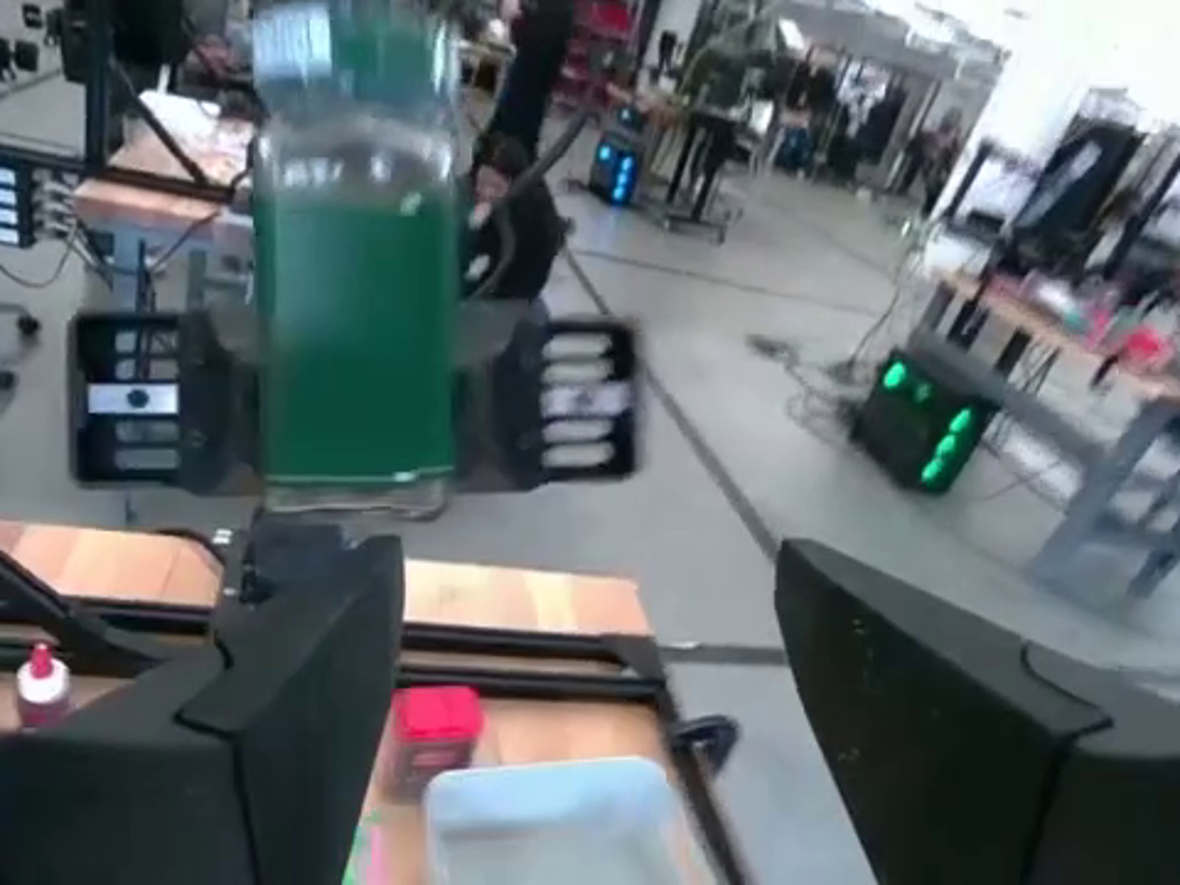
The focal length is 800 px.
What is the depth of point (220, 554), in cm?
81.8
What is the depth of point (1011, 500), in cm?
374.1
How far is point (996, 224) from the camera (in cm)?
392.4
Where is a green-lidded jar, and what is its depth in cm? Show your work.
Position in the image: (357, 74)
Opposite edges: (256, 256), (458, 256)
Span in pixels = 458 − 256 = 202 px
Actual span ≈ 4.1 cm
Depth = focal length × actual span / span in pixels = 800 × 4.1 / 202 = 16.2 cm
